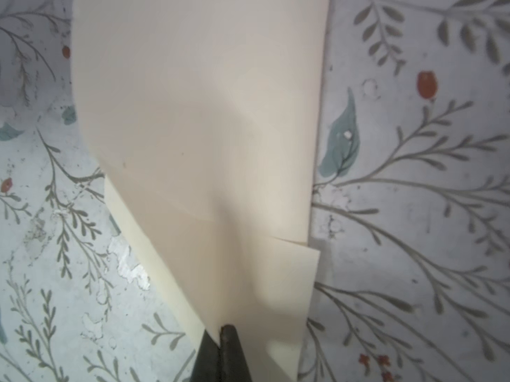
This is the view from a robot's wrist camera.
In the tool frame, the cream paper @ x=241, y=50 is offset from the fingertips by 1.0 cm to the right, 9.8 cm up and 5.6 cm forward.
